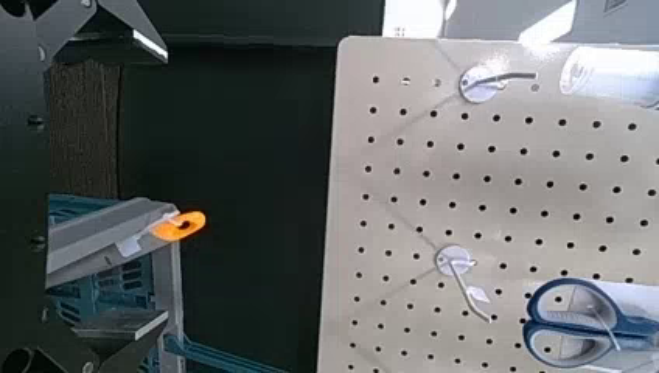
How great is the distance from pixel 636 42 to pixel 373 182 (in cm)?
27.3

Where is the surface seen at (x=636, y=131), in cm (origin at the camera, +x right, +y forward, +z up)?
(27.5, 30.2, 5.3)

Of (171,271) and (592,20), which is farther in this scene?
(592,20)

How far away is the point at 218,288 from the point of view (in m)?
0.419

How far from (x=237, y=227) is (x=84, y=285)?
0.507ft

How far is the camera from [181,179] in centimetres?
39.9

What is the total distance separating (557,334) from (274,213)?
12.87 inches

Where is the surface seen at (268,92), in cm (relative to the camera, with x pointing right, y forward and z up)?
(-7.0, 36.9, 10.8)

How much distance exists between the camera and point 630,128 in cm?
30.3

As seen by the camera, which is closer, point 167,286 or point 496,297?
point 167,286

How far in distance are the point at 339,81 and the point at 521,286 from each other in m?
0.278

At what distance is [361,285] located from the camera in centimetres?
36.9

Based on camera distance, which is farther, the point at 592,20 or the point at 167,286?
the point at 592,20

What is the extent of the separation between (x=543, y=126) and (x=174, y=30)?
1.284 feet

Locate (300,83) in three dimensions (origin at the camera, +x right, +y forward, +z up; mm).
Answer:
(-33, 363, 116)

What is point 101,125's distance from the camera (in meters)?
0.443

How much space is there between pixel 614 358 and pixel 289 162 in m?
0.338

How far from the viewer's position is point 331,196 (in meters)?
0.356

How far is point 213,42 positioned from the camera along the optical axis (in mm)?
353

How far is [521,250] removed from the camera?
336 mm

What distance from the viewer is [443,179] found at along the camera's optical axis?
13.18 inches

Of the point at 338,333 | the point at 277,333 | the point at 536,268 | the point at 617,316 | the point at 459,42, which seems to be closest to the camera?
the point at 617,316

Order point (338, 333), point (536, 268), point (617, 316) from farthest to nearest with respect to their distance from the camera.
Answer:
point (338, 333)
point (536, 268)
point (617, 316)
